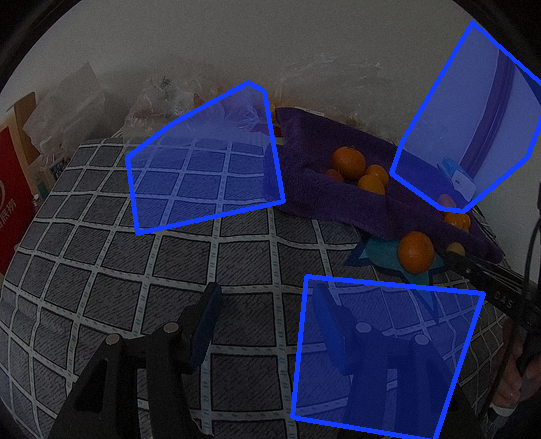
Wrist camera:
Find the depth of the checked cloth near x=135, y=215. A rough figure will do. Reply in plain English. 14 cm from the camera.
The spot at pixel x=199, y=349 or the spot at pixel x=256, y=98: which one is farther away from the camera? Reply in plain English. The spot at pixel x=256, y=98, by depth.
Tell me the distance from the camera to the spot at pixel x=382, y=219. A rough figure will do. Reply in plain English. Depth: 16 cm.
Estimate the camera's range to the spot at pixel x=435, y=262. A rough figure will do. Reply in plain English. Estimated at 18 cm.
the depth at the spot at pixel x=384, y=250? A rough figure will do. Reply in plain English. Estimated at 17 cm.
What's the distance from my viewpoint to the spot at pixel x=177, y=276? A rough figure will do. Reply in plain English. Its depth is about 12 cm.
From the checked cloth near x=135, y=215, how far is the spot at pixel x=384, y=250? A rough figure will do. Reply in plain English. About 22 cm.
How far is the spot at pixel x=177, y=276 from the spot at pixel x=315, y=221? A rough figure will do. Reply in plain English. Around 12 cm, point to point.
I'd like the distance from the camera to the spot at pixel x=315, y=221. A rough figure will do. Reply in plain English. It's about 18 cm away.
